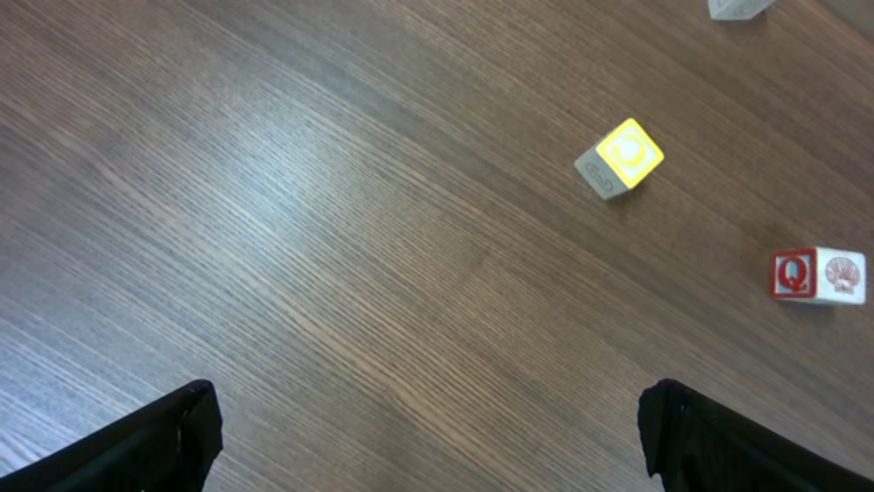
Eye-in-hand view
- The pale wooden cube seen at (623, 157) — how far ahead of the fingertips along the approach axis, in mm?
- About 169 mm.
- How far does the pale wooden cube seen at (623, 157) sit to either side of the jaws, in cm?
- 10.1 cm to the right.
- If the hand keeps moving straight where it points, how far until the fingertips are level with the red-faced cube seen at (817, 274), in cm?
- About 14.6 cm.
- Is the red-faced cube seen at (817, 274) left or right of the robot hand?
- Right.
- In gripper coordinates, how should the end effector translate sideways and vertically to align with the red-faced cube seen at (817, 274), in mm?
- 215 mm to the right / 51 mm down.
